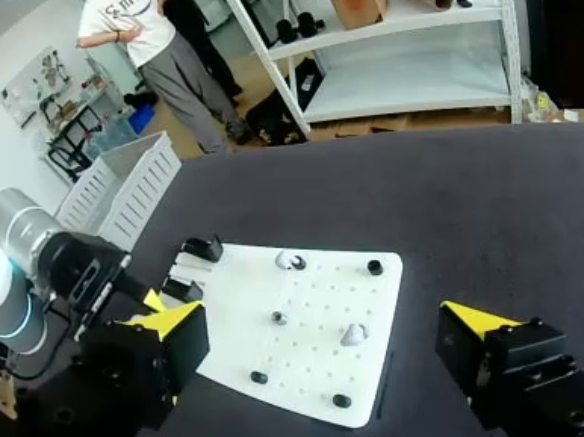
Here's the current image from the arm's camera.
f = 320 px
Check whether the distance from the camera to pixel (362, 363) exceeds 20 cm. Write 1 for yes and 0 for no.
1
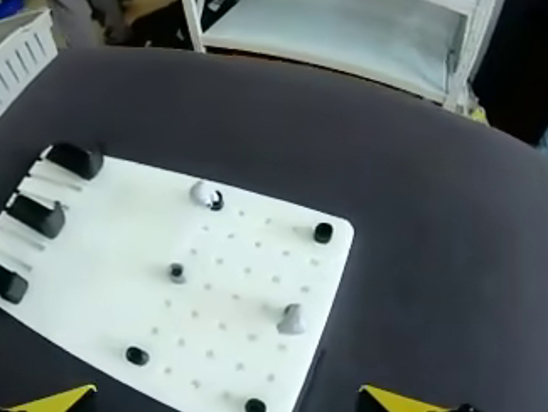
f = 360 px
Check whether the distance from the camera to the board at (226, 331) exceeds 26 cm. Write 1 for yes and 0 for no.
0
